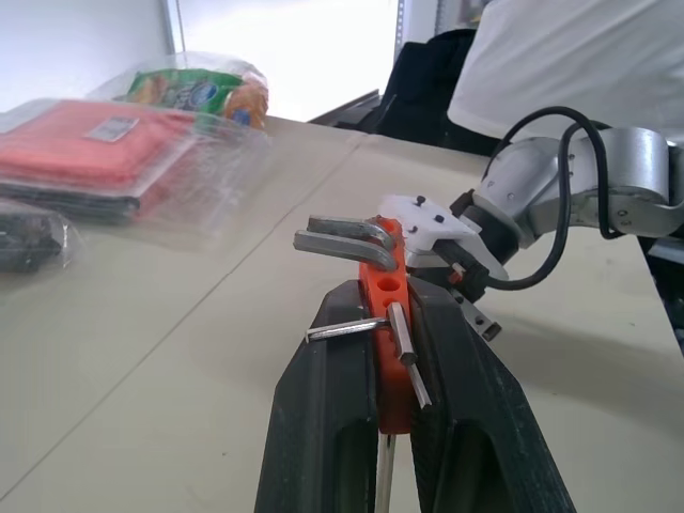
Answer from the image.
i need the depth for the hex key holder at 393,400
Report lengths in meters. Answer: 0.069 m
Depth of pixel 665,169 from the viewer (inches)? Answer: 10.1 in
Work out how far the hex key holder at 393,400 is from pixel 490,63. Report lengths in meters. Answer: 0.681 m
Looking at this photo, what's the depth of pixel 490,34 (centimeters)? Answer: 61.7 cm
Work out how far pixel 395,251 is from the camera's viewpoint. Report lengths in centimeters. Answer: 8.9 cm
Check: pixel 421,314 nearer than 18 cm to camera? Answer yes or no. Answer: yes
